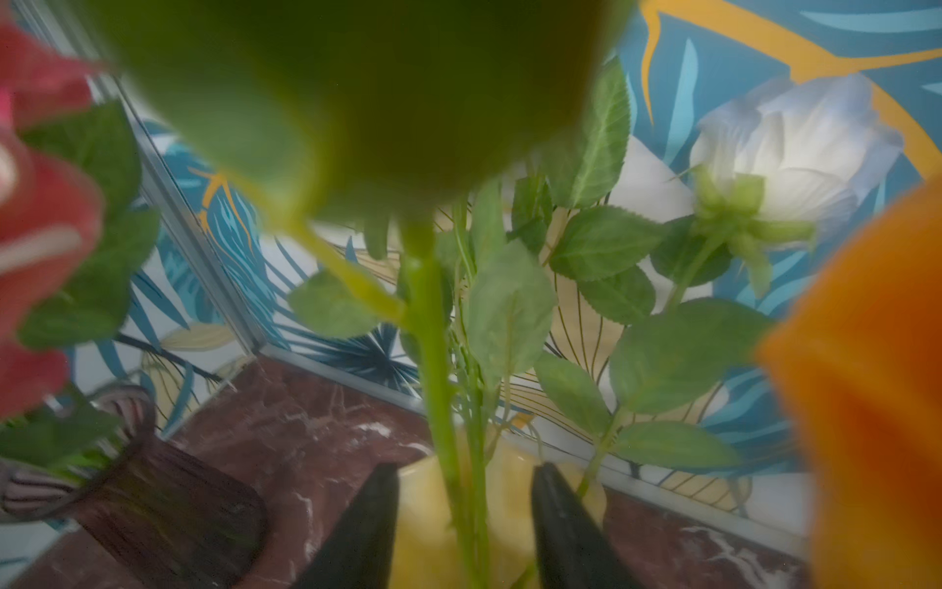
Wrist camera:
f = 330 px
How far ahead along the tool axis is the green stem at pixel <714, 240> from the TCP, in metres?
0.098 metres.

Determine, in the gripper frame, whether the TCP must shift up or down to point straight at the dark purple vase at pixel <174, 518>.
Down.

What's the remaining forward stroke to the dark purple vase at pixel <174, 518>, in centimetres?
11.2 centimetres.

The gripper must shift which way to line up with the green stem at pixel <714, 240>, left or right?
Right.

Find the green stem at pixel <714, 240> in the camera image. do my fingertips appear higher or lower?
Lower.

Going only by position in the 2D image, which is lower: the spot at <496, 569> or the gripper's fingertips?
The spot at <496, 569>.

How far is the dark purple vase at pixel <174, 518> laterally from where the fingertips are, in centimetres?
Left: 25.6 centimetres.

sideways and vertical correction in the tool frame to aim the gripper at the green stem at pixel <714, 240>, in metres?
Right: 0.125 metres and up: 0.034 metres.

